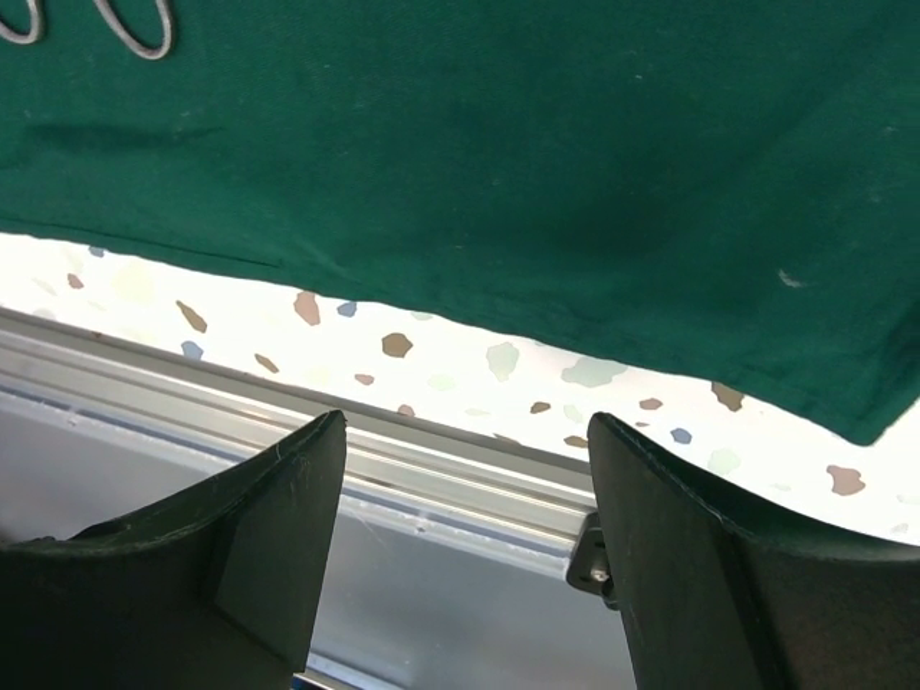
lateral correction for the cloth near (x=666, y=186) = right
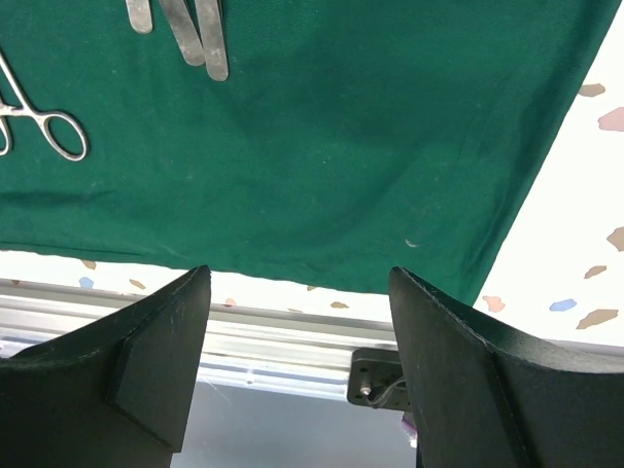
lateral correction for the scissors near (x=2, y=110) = left
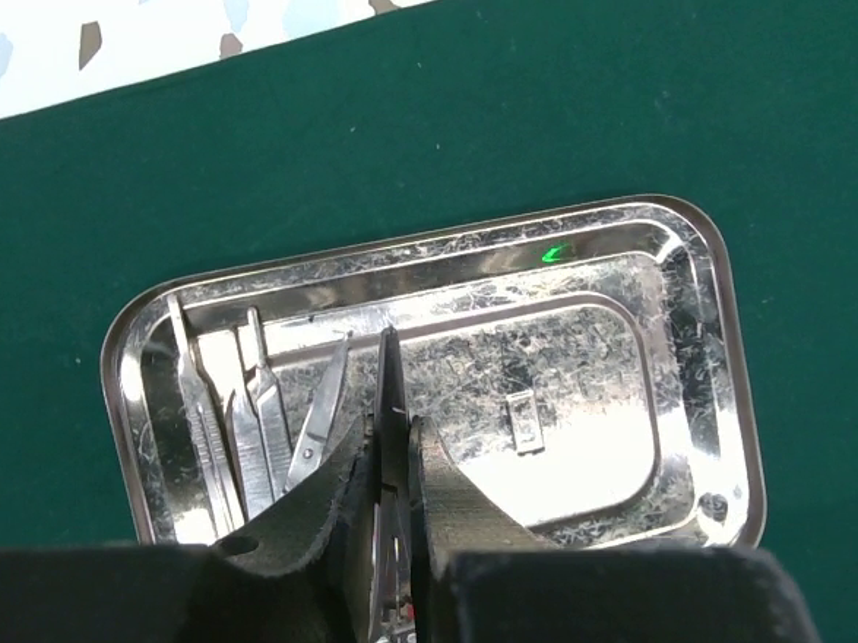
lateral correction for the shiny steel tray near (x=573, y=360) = right
